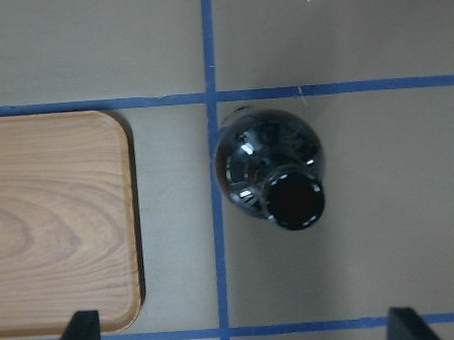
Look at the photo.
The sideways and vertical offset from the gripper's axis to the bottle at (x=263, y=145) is 2 cm right and 5 cm up.
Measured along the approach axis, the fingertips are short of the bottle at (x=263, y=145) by 13 cm.
